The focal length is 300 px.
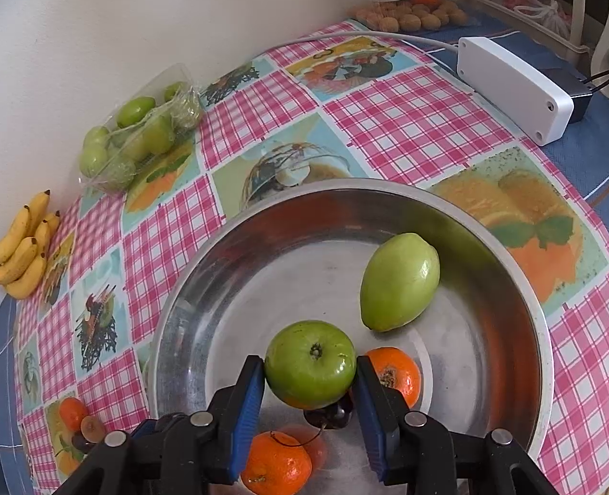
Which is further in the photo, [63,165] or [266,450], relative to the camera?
[63,165]

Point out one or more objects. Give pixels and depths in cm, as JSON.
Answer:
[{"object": "metal bowl", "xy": [539, 331], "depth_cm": 10.3}, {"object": "round green apple", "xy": [310, 362], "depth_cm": 9.6}]

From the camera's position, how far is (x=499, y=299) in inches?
5.03

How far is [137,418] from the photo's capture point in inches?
7.49

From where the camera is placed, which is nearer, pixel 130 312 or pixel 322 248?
pixel 322 248

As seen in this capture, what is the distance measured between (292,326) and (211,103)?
342mm

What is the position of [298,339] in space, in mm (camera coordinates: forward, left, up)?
(102, 2, -33)

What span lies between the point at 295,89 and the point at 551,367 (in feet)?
1.042

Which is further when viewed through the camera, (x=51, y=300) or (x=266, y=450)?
(x=51, y=300)

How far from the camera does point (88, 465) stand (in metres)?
0.043

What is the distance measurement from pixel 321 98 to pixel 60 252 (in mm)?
441

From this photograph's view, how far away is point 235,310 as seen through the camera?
0.647ft

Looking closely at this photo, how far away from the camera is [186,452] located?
0.055 metres

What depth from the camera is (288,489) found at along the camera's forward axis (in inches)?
4.44

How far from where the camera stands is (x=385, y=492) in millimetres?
119

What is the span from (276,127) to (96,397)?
0.323 metres

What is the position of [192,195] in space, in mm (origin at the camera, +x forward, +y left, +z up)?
(266, 107, 52)

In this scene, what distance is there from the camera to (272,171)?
24.2 centimetres
